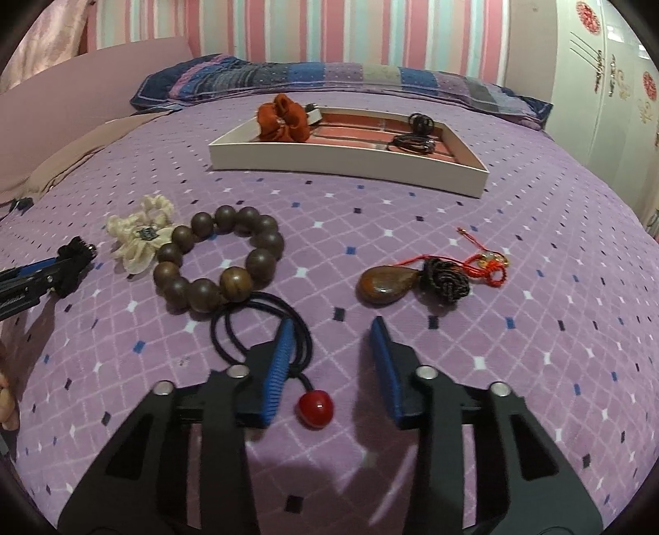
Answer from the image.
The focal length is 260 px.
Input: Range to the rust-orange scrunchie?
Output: 31.9 cm
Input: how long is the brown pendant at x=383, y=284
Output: 3.2 cm
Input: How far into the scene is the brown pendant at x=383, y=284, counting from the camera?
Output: 13.9 cm
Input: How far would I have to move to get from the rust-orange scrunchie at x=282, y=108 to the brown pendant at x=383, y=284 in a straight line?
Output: 31.3 cm
